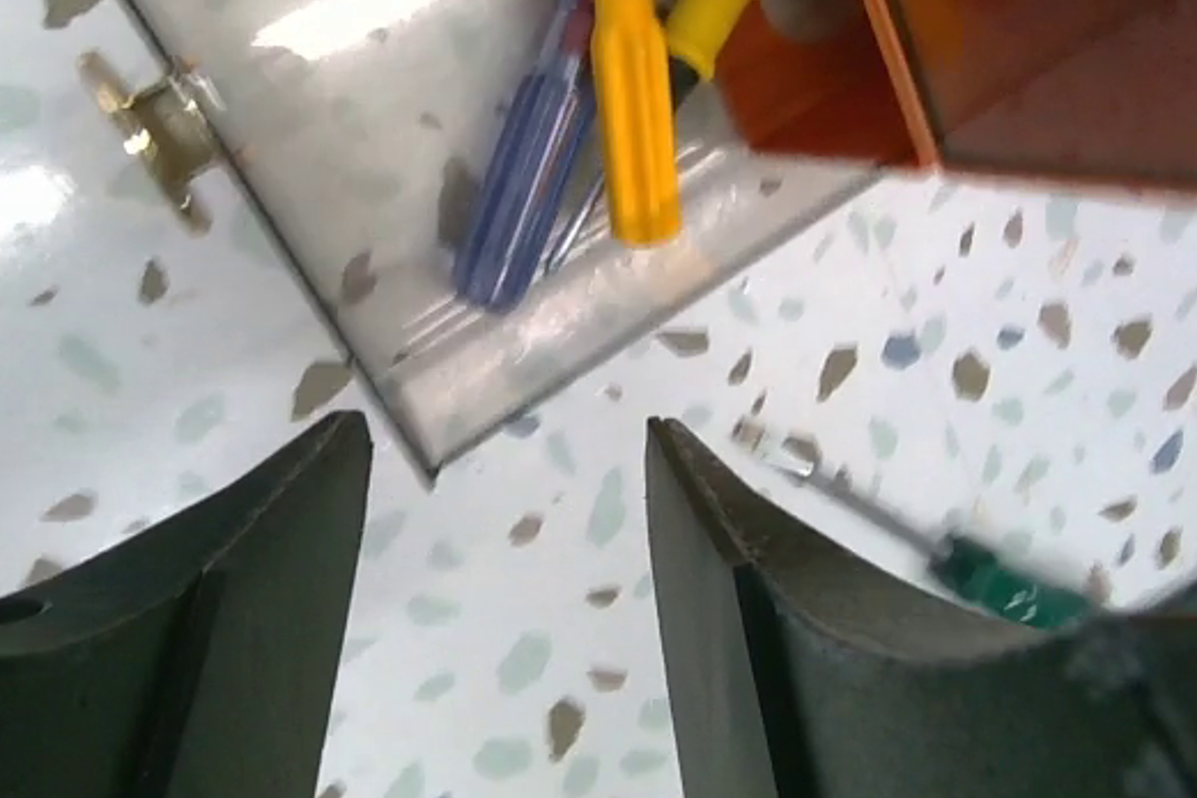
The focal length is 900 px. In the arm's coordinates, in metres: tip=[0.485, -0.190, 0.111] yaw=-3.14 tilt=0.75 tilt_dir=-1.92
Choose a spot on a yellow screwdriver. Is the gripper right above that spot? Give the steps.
Yellow screwdriver: pixel (628, 51)
Going straight down, the gripper lands at: (410, 326)
Error right in the image ≈ 0.045 m
Error up in the image ≈ 0.068 m
Image right, in the arm's axes = (cos(yaw), sin(yaw)) = (cos(-3.14), sin(-3.14)) = (-1.000, -0.002)
Image up, in the arm's axes = (-sin(yaw), cos(yaw)) = (0.002, -1.000)
Move = error right × image right + error up × image up = 0.045 × (-1.000, -0.002) + 0.068 × (0.002, -1.000) = (-0.045, -0.068) m
Goal = tip + move = (0.485, -0.190) + (-0.045, -0.068) = (0.440, -0.258) m
Distance to move = √((-0.045)² + (-0.068)²) = 0.082 m
Lined up (within 0.02 m)? 0.082 ≥ 0.02, so no
